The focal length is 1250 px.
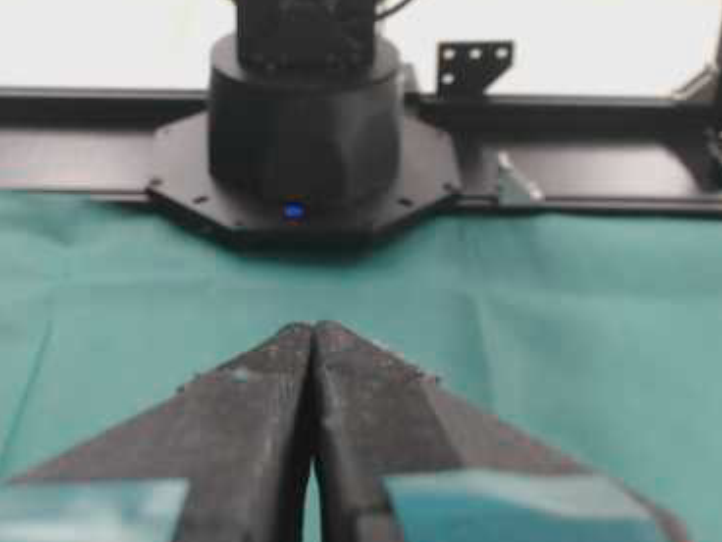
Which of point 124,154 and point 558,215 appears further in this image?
point 124,154

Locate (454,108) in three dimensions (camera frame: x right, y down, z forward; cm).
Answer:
(7.0, -12.3, 95.8)

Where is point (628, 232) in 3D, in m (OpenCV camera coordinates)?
(0.169, -0.024, 0.803)

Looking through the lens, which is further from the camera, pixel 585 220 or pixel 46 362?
pixel 585 220

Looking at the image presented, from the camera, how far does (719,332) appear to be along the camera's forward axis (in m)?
0.711

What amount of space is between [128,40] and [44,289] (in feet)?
7.794

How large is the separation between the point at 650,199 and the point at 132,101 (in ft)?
1.274

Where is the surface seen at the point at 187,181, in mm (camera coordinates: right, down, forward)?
(-112, -57, 800)

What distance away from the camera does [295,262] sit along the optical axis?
75.6 cm

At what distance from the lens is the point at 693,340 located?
27.63 inches

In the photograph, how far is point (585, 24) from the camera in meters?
3.078

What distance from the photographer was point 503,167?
2.638ft

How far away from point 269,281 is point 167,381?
11.3cm

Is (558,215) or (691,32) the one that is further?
(691,32)

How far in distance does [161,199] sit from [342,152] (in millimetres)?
120

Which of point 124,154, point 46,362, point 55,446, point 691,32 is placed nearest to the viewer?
point 55,446

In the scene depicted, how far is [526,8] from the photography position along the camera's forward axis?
3.171m

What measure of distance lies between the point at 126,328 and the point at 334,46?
22.0 cm

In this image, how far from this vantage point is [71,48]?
116.03 inches

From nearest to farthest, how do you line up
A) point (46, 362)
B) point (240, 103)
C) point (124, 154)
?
point (46, 362) → point (240, 103) → point (124, 154)

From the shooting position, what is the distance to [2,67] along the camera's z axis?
9.210 feet

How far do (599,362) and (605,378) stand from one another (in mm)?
15

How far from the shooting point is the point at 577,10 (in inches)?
125.03
